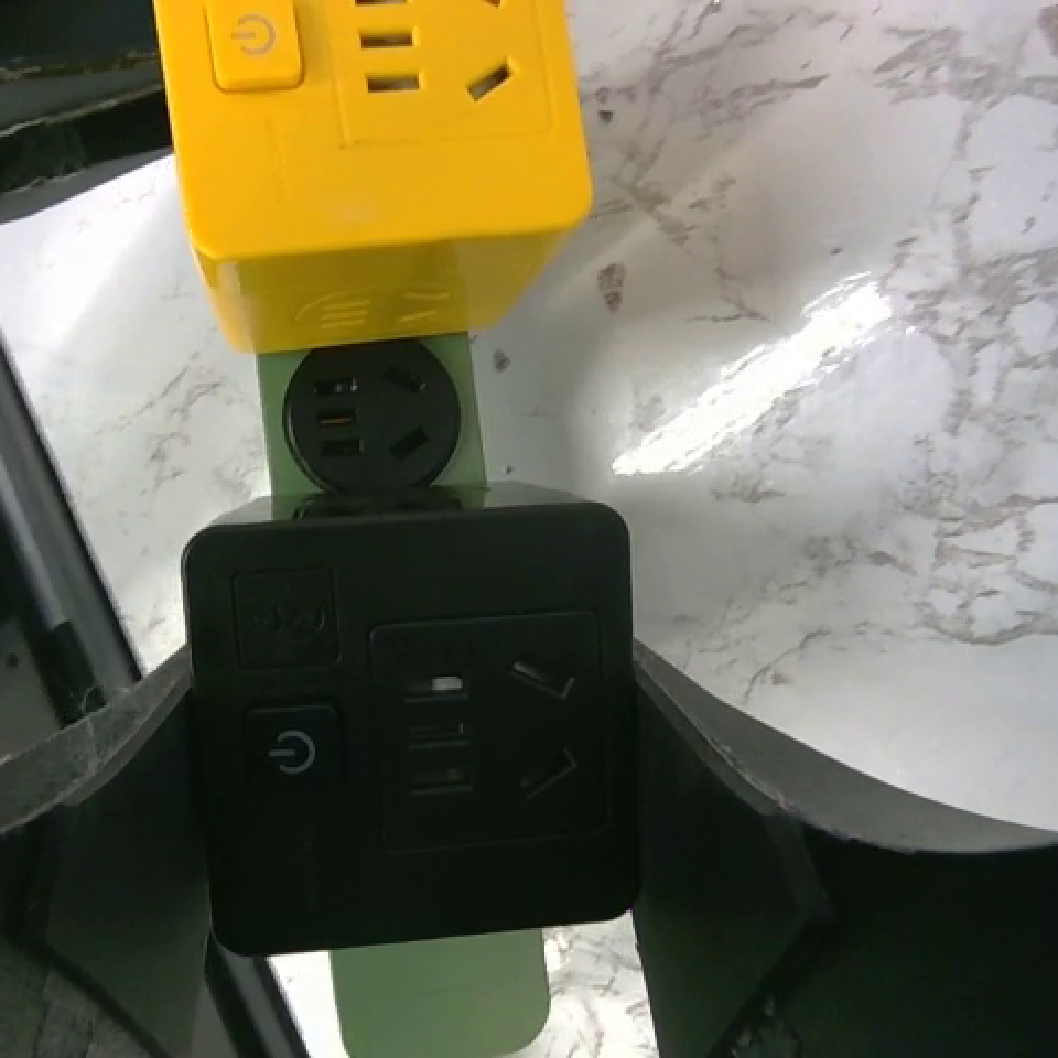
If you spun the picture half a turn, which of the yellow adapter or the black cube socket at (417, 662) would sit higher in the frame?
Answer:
The black cube socket.
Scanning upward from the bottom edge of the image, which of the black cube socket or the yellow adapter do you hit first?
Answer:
The black cube socket.
